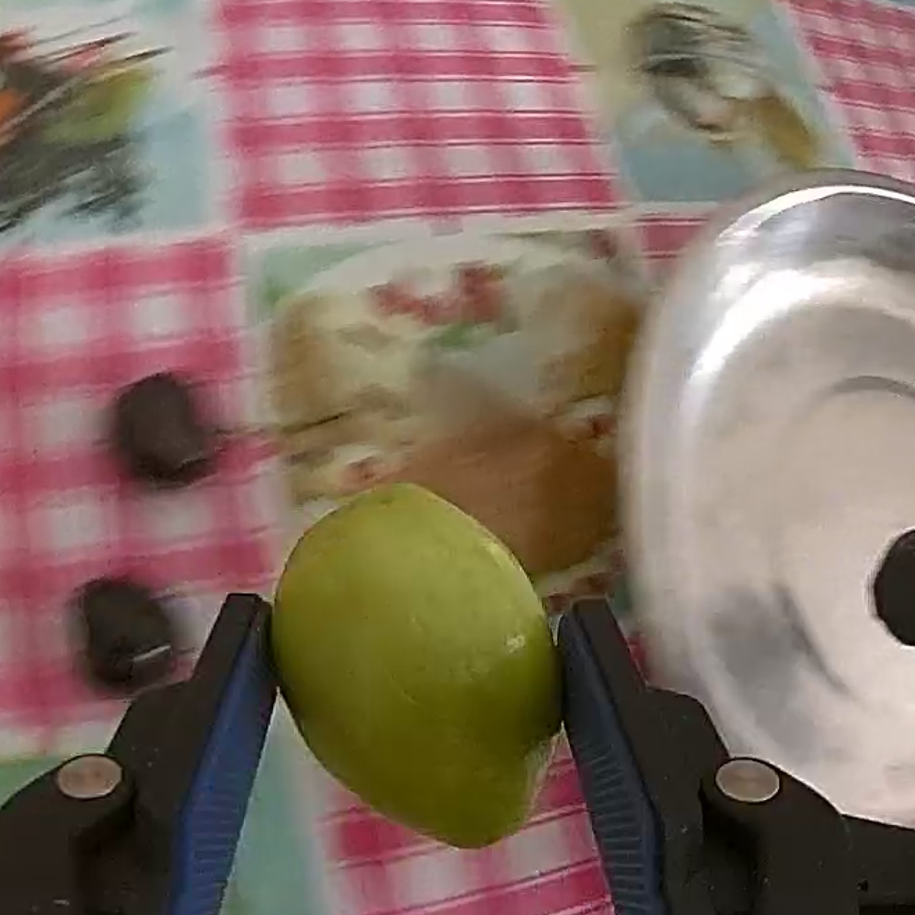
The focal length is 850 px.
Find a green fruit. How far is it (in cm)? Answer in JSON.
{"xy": [411, 645], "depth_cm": 10.2}
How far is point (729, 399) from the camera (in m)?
0.242
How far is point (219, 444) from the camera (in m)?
0.209
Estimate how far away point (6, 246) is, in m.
0.215
